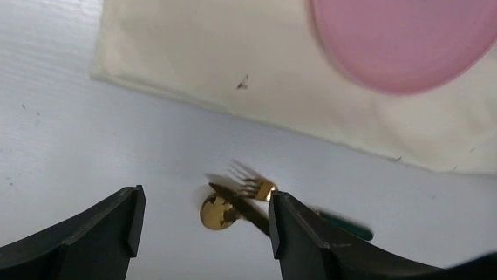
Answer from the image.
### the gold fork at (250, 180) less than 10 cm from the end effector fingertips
no

